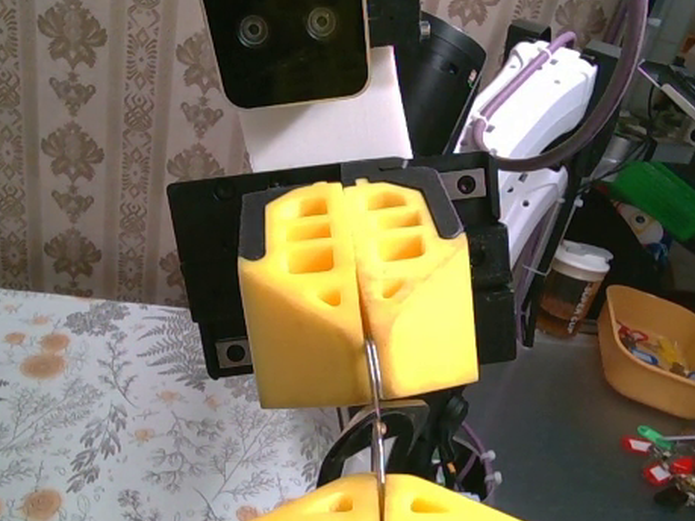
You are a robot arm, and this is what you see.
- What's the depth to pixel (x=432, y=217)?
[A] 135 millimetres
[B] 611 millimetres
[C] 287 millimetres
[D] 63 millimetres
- A
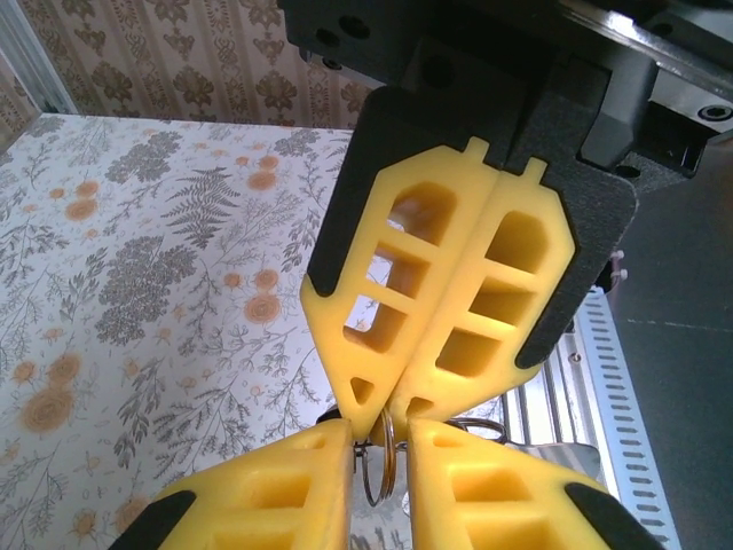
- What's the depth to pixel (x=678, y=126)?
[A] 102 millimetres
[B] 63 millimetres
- A
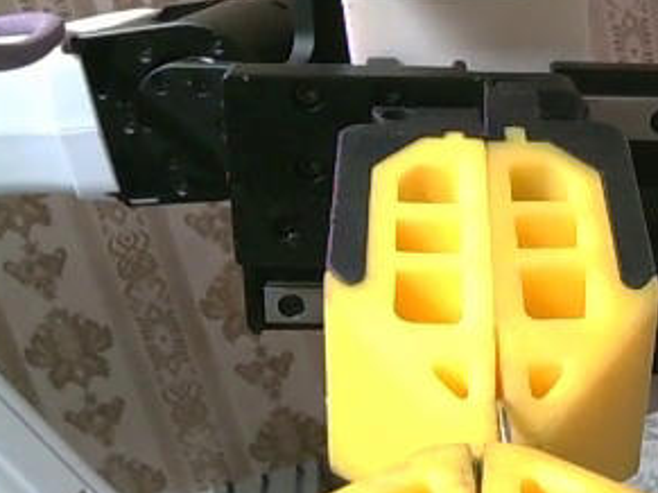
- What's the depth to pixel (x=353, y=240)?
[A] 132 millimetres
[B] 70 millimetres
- A
